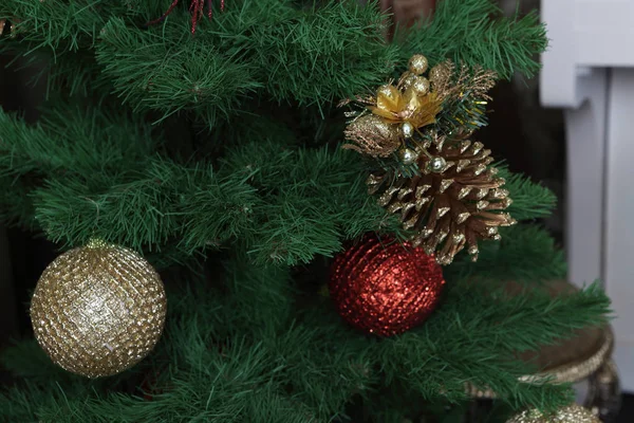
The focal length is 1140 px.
Does a 30 mm opening suffice to grasp the red glitter ball ornament at <385, 286> across its width?
1) No 2) Yes
1) No

Looking at this photo, what's the depth of the red glitter ball ornament at <385, 286>?
1) 2721 mm 2) 1403 mm 3) 724 mm
3) 724 mm

Need depth of the gold glitter ball ornament at <98, 310> from the camera.
1) 645 mm 2) 369 mm
1) 645 mm

Not the length, the width: how wide is the gold glitter ball ornament at <98, 310>?
1) 244 mm 2) 138 mm 3) 78 mm
3) 78 mm

Please, the length of the gold ornament at <437, 157>?
1) 124 mm 2) 31 mm 3) 78 mm 4) 49 mm
1) 124 mm

Please tell me the depth of the gold ornament at <437, 157> as seen from the camera.
1) 417 mm 2) 662 mm 3) 262 mm
2) 662 mm

How wide is the gold painted pine cone at <448, 198>, so I know how far to open the claw?
1) 83 mm 2) 45 mm
1) 83 mm

